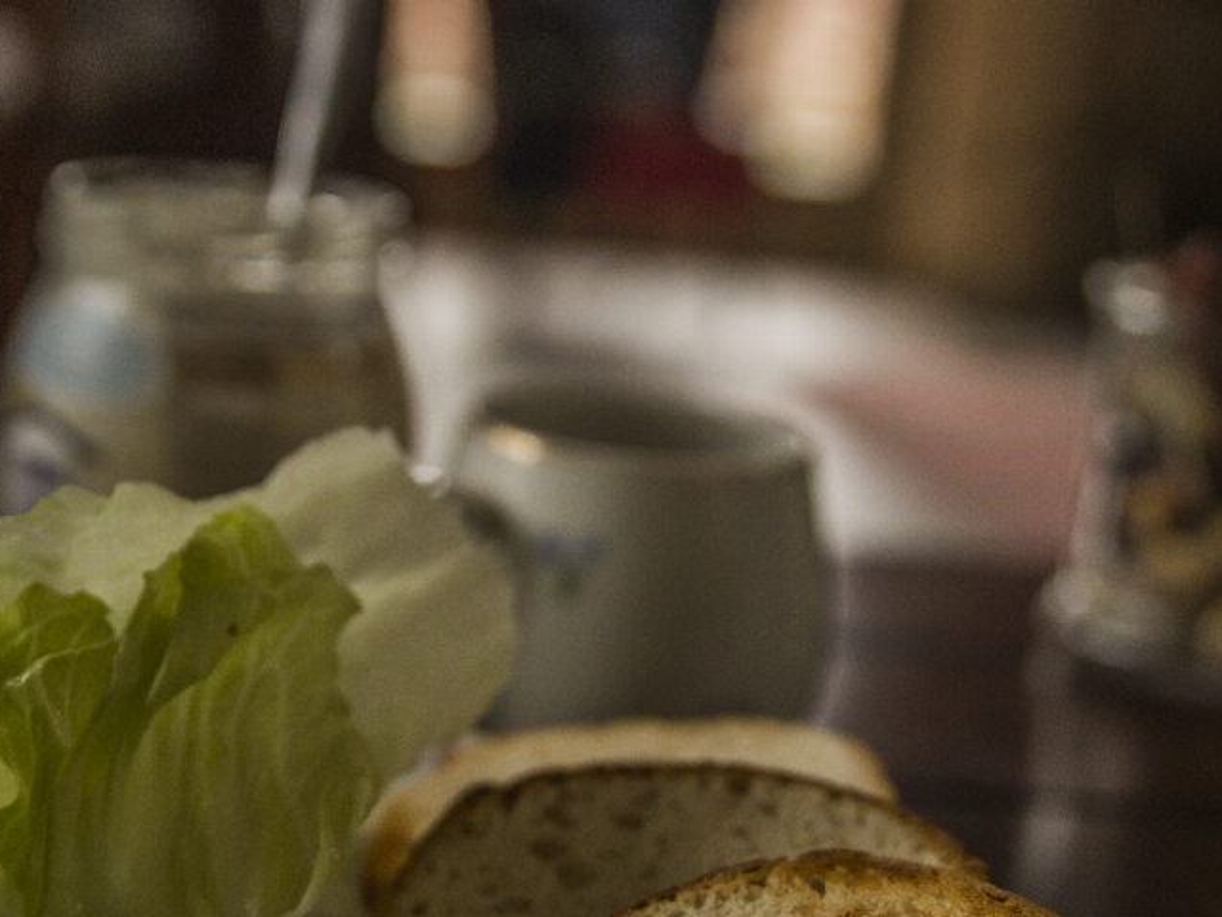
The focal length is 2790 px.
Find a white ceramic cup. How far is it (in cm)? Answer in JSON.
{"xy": [648, 553], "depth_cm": 59.1}
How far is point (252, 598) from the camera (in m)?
0.463
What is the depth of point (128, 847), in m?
0.444
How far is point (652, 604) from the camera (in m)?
0.595
